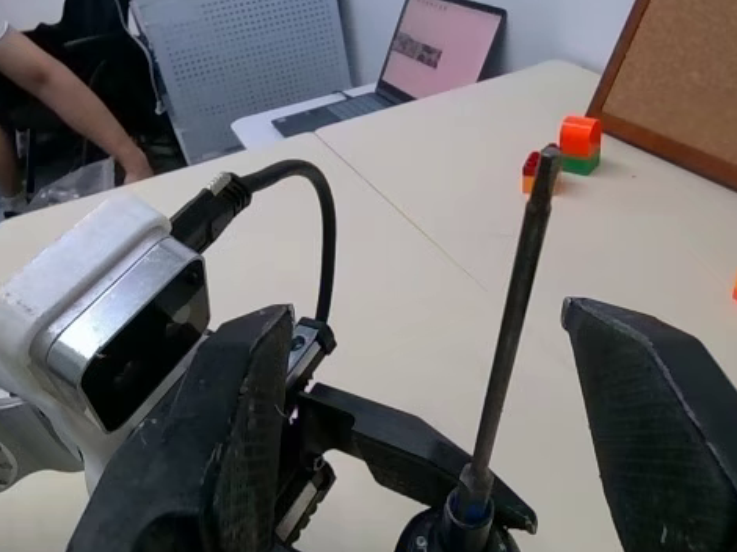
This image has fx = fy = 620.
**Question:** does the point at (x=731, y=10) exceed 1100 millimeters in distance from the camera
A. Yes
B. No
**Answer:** B.

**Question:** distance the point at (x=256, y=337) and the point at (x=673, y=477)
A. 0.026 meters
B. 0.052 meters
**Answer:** B.

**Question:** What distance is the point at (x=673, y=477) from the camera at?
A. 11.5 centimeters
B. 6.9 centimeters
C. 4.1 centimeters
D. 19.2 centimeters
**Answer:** B.

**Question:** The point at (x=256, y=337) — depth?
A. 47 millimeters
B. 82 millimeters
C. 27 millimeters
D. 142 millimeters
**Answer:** B.

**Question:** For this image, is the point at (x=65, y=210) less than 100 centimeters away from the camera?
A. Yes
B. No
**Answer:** A.

